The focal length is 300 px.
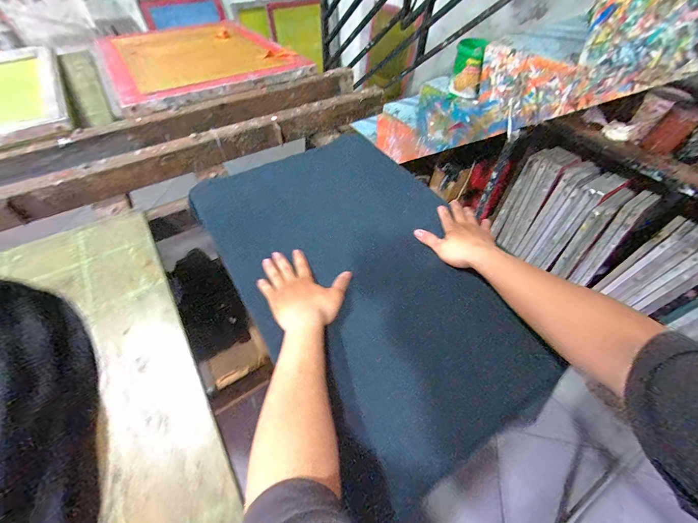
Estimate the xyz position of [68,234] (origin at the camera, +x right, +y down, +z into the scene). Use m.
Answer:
(-0.474, -0.045, 0.508)

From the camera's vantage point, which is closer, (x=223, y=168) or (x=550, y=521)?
(x=223, y=168)

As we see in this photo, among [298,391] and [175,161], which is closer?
[298,391]

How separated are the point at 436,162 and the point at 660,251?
98.1 centimetres

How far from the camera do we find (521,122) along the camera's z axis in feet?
3.367

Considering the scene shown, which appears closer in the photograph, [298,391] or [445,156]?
[298,391]

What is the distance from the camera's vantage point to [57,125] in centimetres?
59.5

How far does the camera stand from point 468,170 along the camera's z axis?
1.509 meters

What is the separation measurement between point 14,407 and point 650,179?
4.897ft

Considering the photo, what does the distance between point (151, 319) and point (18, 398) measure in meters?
0.141

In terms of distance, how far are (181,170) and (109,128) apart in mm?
191

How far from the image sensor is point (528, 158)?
1.163 metres

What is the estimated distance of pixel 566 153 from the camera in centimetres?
105.1

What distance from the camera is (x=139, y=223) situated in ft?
1.657

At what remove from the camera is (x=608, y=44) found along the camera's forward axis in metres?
0.761

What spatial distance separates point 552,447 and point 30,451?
138.8cm

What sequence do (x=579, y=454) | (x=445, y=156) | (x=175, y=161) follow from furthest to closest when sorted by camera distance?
(x=445, y=156) > (x=579, y=454) > (x=175, y=161)

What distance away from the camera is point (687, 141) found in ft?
2.717

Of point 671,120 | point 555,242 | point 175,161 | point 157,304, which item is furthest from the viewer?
point 555,242

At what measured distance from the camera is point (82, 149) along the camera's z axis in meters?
0.623

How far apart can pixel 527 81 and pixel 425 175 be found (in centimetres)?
79.2

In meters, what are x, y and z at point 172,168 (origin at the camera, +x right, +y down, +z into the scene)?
(-0.351, -0.186, 0.600)

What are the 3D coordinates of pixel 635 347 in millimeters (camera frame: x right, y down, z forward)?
(265, 80, 278)
